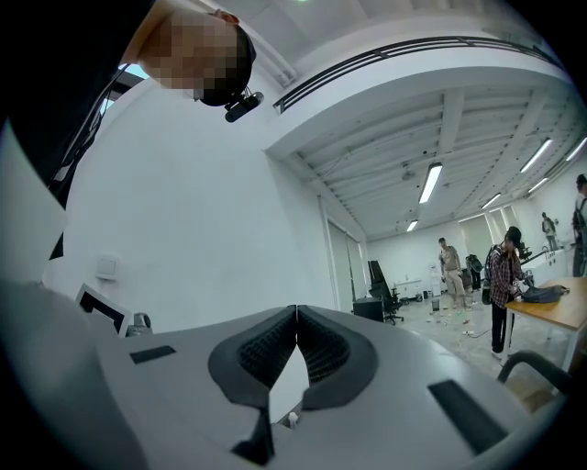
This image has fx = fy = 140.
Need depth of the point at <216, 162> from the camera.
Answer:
approx. 73 cm
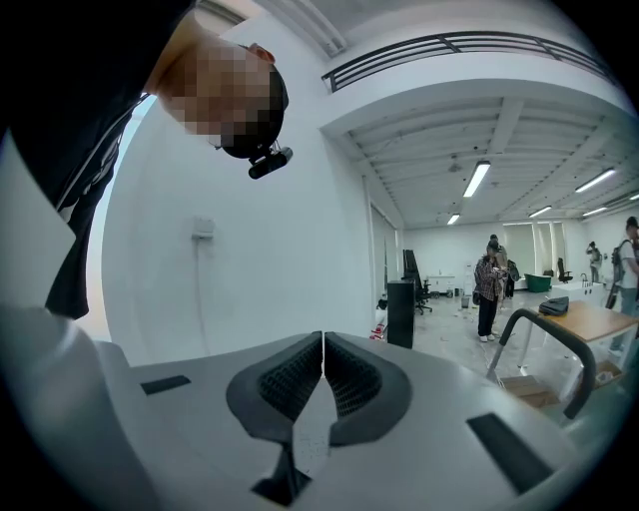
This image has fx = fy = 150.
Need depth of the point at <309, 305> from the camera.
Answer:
approx. 97 cm
